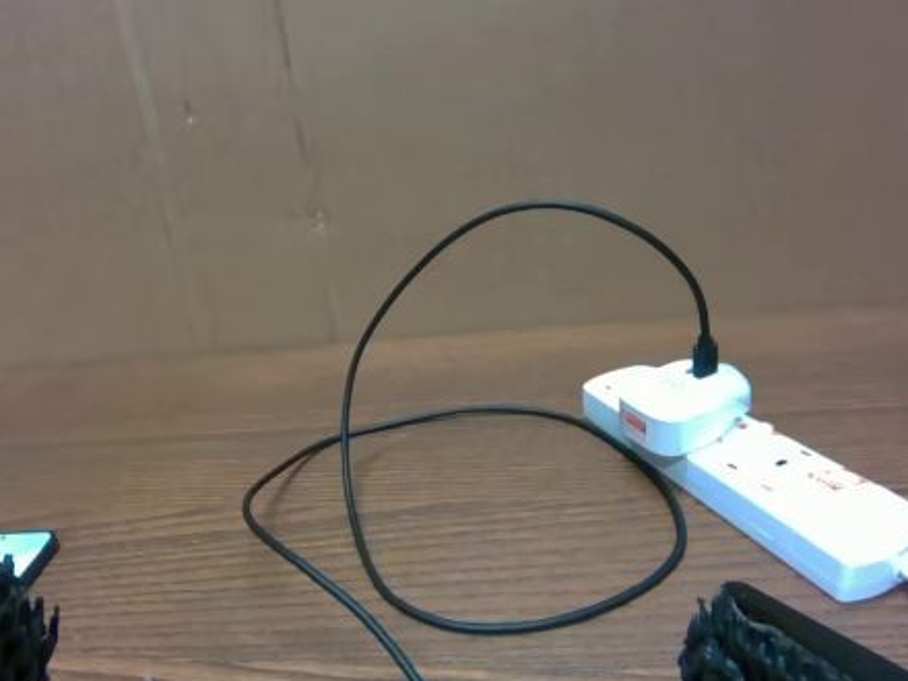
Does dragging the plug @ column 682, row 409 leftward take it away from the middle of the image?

no

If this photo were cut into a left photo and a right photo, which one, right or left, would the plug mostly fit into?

right

